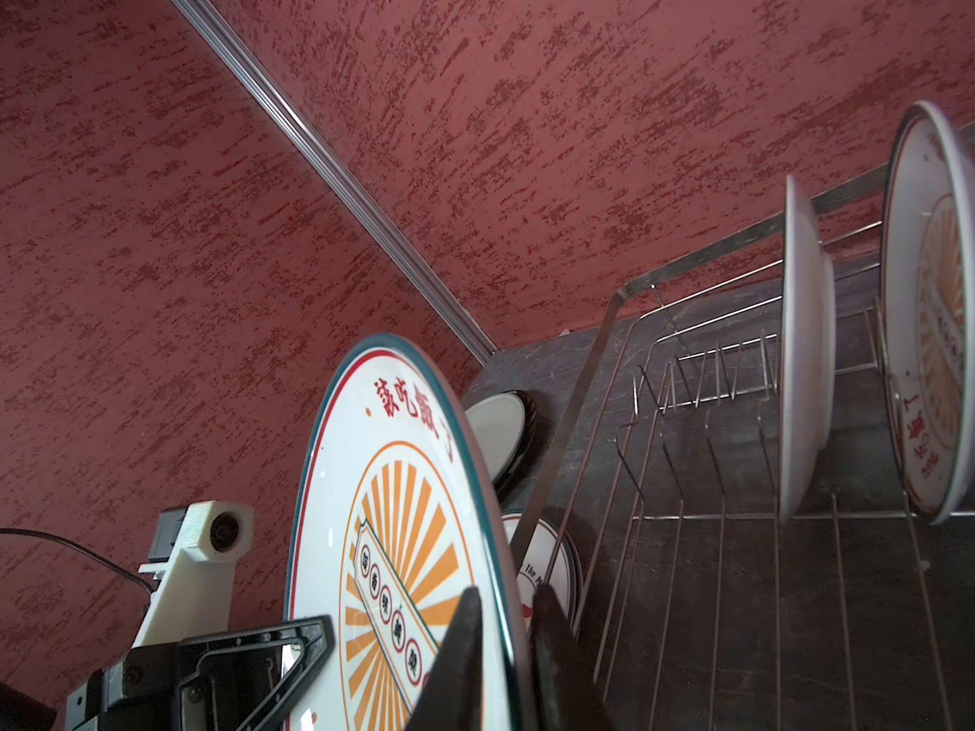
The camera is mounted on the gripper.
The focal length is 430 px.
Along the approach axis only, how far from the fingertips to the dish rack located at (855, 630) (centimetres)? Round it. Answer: 8
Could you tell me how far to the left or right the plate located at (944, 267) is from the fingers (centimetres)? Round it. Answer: 21 right
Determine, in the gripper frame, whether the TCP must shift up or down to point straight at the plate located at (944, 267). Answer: up
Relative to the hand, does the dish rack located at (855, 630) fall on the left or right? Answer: right
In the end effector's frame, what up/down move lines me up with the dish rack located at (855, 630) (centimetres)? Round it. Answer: 13 down
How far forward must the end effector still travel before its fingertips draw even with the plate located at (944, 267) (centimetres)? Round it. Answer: 13
